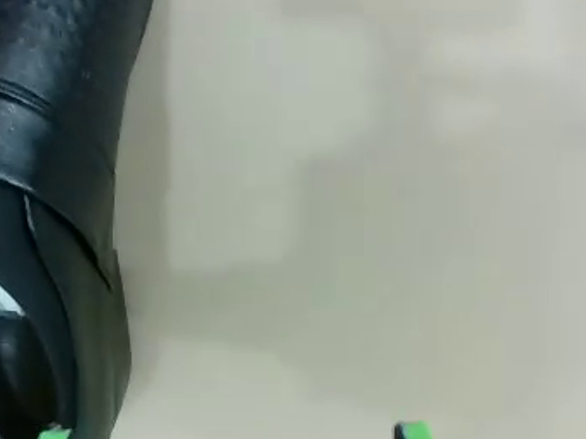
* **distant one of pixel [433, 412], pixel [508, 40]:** Pixel [433, 412].
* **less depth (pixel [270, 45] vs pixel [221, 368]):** Pixel [270, 45].
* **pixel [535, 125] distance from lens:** 8.2 in.
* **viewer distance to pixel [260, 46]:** 8.0 in.
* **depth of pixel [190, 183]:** 8.6 in.
